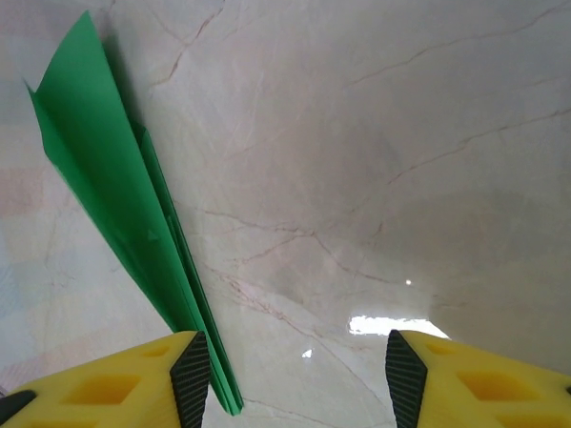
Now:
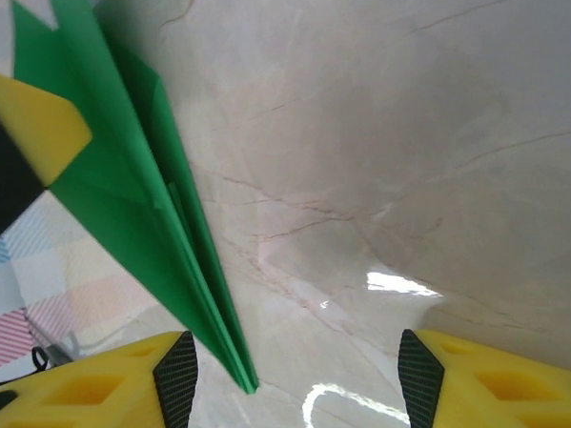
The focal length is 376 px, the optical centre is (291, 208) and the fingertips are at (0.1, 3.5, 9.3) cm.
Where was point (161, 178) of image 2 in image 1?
[161, 211]
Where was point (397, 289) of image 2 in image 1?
[355, 289]
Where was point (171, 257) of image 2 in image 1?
[157, 289]
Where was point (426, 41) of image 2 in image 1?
[356, 92]
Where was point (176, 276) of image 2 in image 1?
[163, 306]
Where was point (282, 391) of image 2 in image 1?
[265, 406]
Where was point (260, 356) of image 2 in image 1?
[244, 374]
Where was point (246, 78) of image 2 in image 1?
[222, 126]
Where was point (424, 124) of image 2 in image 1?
[361, 152]
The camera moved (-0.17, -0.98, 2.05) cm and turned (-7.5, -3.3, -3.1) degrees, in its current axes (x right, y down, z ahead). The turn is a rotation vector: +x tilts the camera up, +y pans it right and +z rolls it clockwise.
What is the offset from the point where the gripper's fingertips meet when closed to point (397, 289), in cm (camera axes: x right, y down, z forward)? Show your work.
In image 1: (355, 289)
Lens distortion: small
Without the rotation = (355, 289) rotated by (7.5, 3.3, 3.1) degrees = (373, 243)
Disparity in y = 243 - 289 = -46 px
Pixels from centre = 243 - 208 = 35 px
Depth = (focal length × move down - pixels from centre × move ahead) / disparity = (376 × (-0.98) - 35 × 2.05) / (-46) = (-368.48 - 71.75) / (-46) = -440.23 / (-46) = 9.6 cm
Right of the camera = (x - centre x) × depth / focal length = (397 - 291) × 9.6 / 376 = 2.7 cm
Down from the camera = (y - centre y) × depth / focal length = (289 - 208) × 9.6 / 376 = 2.1 cm
Offset = (right, down, depth) - fingertips = (2.7, 2.1, 9.6) - (0.1, 3.5, 9.3) = (2.6, -1.4, 0.3) cm
Between the fingers? maybe
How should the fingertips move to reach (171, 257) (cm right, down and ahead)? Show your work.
In image 1: (157, 289)
Lens distortion: small
Without the rotation = (157, 289) rotated by (7.5, 3.3, 3.1) degrees = (180, 231)
Disparity in y = 231 - 257 = -26 px
Pixels from centre = 231 - 208 = 23 px
Depth = (focal length × move down - pixels from centre × move ahead) / disparity = (376 × (-0.98) - 23 × 2.05) / (-26) = (-368.48 - 47.15) / (-26) = -415.63 / (-26) = 16.0 cm
Right of the camera = (x - centre x) × depth / focal length = (171 - 291) × 16.0 / 376 = -5.1 cm
Down from the camera = (y - centre y) × depth / focal length = (257 - 208) × 16.0 / 376 = 2.1 cm
Offset = (right, down, depth) - fingertips = (-5.1, 2.1, 16.0) - (0.1, 3.5, 9.3) = (-5.2, -1.4, 6.7) cm
Between the fingers? no
